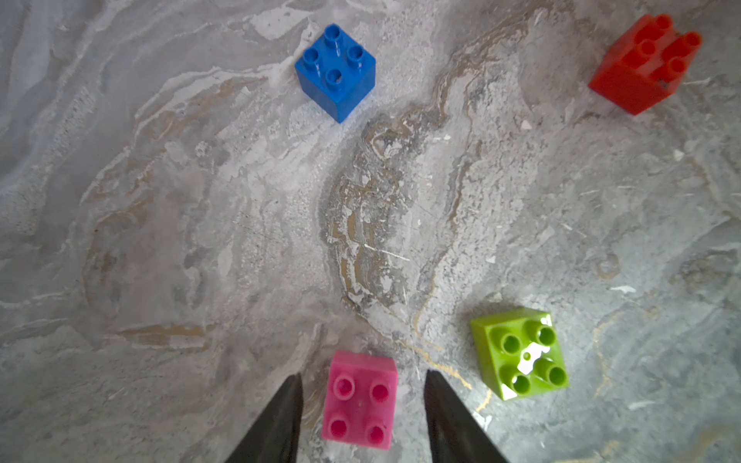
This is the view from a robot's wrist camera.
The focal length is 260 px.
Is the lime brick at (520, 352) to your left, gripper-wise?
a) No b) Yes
a
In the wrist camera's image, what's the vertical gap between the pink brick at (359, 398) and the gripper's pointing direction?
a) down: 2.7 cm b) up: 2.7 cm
a
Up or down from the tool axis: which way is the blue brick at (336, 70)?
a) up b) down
a
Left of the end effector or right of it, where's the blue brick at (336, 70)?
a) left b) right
a
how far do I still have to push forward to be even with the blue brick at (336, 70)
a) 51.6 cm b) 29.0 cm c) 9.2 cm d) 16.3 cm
c
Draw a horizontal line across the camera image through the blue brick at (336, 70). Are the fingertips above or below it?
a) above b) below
b
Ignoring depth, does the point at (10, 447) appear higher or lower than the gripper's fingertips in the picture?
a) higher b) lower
b
